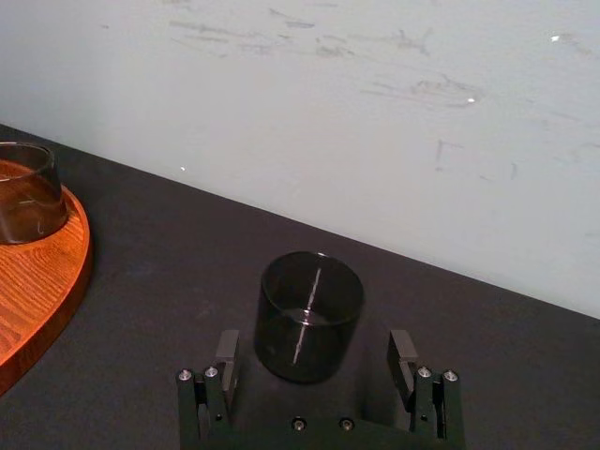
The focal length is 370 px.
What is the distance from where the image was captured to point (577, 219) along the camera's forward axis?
12.94 inches

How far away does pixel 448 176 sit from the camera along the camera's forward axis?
0.345 meters

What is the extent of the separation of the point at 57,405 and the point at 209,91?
296 mm

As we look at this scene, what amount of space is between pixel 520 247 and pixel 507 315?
6.8 centimetres

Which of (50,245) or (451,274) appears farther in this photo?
(451,274)

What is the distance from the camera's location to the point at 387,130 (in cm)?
34.1

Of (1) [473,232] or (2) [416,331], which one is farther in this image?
(1) [473,232]

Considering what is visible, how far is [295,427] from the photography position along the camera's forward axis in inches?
4.75

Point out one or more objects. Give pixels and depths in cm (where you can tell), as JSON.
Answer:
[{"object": "glass", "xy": [309, 314]}, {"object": "table", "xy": [141, 281], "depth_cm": 29.9}]

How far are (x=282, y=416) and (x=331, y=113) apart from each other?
0.259 meters

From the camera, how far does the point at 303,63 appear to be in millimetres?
333

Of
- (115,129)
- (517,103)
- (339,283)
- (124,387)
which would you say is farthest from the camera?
(115,129)

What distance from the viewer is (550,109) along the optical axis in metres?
0.293

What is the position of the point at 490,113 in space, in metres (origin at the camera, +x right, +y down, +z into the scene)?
(0.158, -0.098, 0.308)

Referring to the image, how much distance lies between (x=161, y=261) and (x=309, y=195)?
0.541 ft

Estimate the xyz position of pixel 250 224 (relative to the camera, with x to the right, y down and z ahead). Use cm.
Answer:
(-5.5, -0.7, 39.3)

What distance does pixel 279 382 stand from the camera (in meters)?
0.246

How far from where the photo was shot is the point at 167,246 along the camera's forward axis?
13.41 inches
